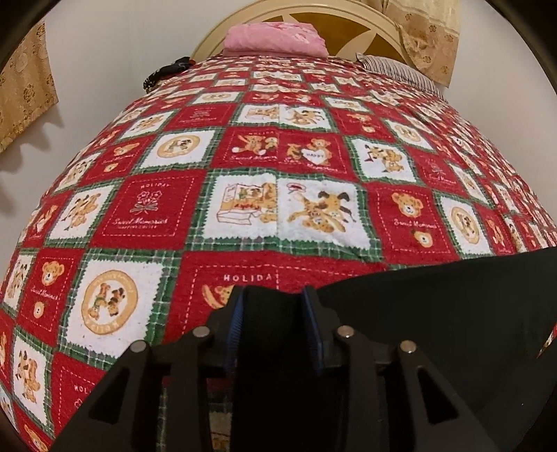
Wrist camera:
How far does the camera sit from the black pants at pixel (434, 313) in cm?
10 centimetres.
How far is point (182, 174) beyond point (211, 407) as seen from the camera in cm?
11 centimetres.
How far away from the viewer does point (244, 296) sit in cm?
11 centimetres.
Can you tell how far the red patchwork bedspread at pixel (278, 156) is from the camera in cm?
21 centimetres.
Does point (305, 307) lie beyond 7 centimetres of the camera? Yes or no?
Yes.
